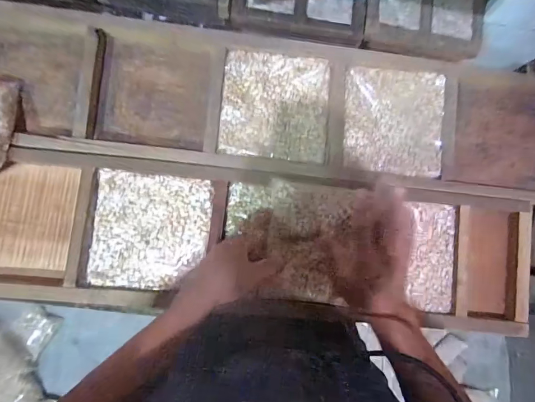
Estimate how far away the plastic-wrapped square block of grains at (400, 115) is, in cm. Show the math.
Edge pixels: (395, 69), (395, 174)
Actual size ≈ 17.7 cm
Size in the image = 174 - 69 = 105 px
Focal length ≈ 340 px
Depth = focal length × actual size / size in the image = 340 × 17.7 / 105 = 57.3 cm
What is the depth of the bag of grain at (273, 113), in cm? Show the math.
Edge pixels: (221, 102), (327, 112)
Actual size ≈ 17.7 cm
Size in the image = √((327 - 221)² + (112 - 102)²) = 106 px
Depth = focal length × actual size / size in the image = 340 × 17.7 / 106 = 56.8 cm
